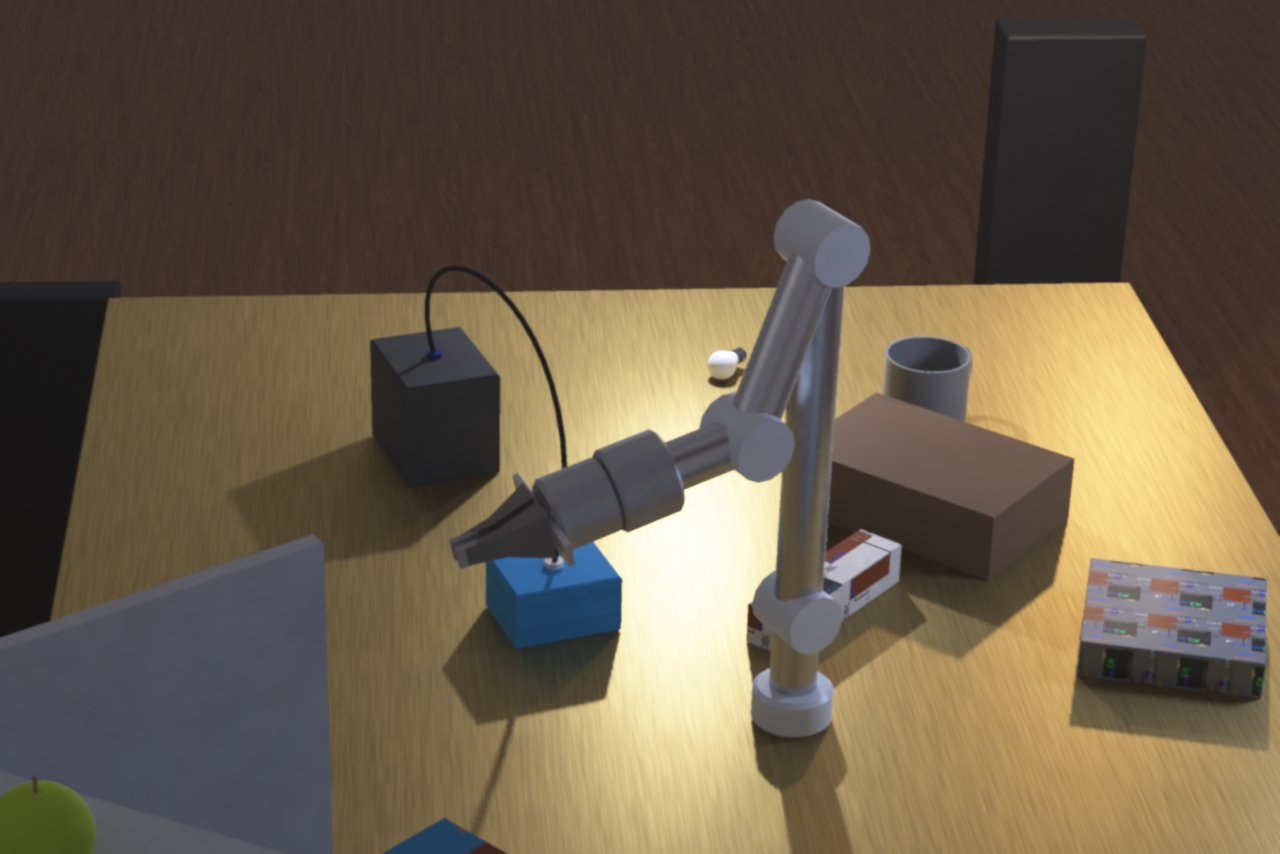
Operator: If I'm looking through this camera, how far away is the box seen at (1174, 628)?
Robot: 2.56m
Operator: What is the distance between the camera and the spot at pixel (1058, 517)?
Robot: 2.79m
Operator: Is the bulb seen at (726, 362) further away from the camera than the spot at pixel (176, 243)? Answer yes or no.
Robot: no
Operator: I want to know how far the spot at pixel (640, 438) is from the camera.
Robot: 2.23m
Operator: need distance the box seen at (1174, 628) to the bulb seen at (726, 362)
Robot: 0.68m
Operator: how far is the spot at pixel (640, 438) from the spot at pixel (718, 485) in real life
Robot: 0.63m
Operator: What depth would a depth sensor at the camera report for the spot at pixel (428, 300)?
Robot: 2.78m
